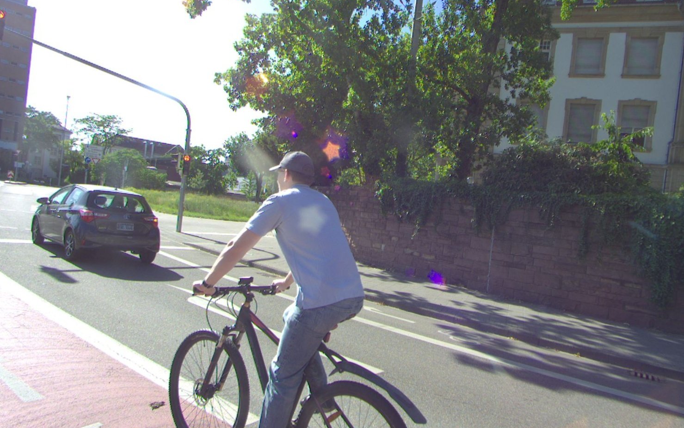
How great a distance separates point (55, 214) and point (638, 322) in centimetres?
1224

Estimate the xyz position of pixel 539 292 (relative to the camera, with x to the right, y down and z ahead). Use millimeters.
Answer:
(4499, 1708, 10145)

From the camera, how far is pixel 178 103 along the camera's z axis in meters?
19.0

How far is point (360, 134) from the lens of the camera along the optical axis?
15.6 metres

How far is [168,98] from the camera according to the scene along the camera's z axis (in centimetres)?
1862

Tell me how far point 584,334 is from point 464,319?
2.11 metres

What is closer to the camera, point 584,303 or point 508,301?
point 584,303

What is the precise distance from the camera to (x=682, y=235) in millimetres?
8309

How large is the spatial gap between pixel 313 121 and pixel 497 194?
10.9 m

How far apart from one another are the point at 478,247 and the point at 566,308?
96.8 inches

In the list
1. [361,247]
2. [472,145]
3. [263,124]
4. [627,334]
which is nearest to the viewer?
[361,247]

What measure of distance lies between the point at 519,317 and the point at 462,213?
3.65m

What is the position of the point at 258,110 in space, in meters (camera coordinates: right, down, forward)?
(-3.19, -3.86, 17.94)

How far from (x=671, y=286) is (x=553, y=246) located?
7.46 feet

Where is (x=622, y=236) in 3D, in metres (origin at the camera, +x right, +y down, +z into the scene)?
(5.73, 0.44, 9.01)

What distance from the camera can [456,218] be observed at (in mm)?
11862

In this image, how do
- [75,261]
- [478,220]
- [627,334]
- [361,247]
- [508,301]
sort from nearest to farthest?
1. [361,247]
2. [627,334]
3. [75,261]
4. [508,301]
5. [478,220]

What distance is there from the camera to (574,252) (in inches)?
381

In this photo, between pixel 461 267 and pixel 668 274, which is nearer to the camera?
pixel 668 274

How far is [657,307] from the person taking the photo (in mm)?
8646

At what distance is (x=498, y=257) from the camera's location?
35.7 ft

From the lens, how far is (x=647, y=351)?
703 cm

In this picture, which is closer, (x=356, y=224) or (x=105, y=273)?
(x=356, y=224)
